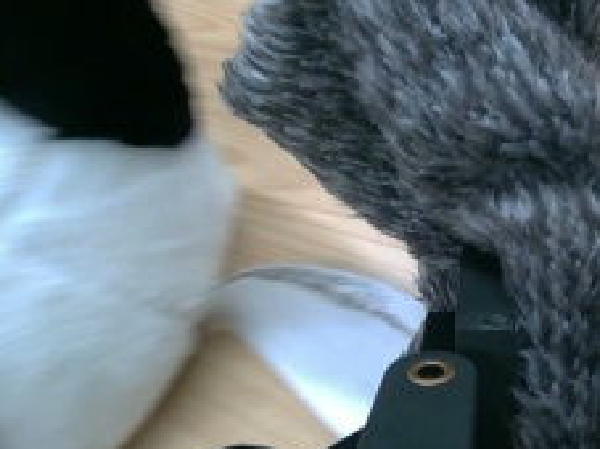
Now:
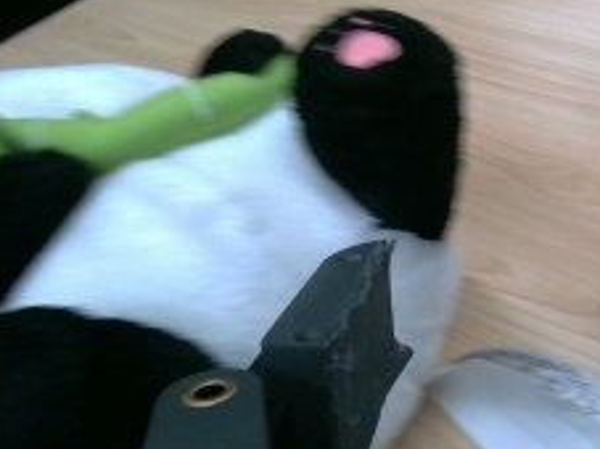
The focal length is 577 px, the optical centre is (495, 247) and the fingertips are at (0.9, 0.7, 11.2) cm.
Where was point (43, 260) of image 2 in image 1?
out of view
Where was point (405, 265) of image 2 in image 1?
[110, 178]
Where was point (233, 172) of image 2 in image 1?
out of view
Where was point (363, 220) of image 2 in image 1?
[29, 132]
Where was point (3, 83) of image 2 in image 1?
out of view
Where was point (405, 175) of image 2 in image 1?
[65, 65]
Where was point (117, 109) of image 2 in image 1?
out of view
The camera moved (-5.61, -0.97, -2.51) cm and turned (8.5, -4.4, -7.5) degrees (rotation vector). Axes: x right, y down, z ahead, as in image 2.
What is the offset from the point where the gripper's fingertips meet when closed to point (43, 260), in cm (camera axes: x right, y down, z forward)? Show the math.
Match in image 1: out of view, so can't triangulate
Depth ~ 14.4 cm
Right of the camera = (x - centre x) * depth / focal length = (43 - 495) * 14.4 / 577 = -11.3 cm
Down from the camera = (y - centre y) * depth / focal length = (260 - 247) * 14.4 / 577 = 0.3 cm
Offset = (right, down, depth) - fingertips = (-11.3, 0.3, 14.4) - (0.9, 0.7, 11.2) = (-12.2, -0.4, 3.2) cm
Between the fingers? no
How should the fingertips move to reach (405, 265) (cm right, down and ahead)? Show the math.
Match in image 1: (110, 178)
Lens distortion: small
With the camera's turn undone = (110, 178) rotated by (-8.5, 4.4, 7.5) degrees = (181, 221)
Parallax in x = 181 - 405 = -224 px
Pixels from centre = 181 - 495 = -314 px
Depth = (focal length * move right - pixels from centre * move ahead) / parallax = (577 * (-5.61) - (-314) * (-2.51)) / (-224) = (-3236.97 - 788.14) / (-224) = -4025.11 / (-224) = 18.0 cm
Right of the camera = (x - centre x) * depth / focal length = (405 - 495) * 18.0 / 577 = -2.8 cm
Down from the camera = (y - centre y) * depth / focal length = (265 - 247) * 18.0 / 577 = 0.6 cm
Offset = (right, down, depth) - fingertips = (-2.8, 0.6, 18.0) - (0.9, 0.7, 11.2) = (-3.7, -0.1, 6.8) cm
Between the fingers? no
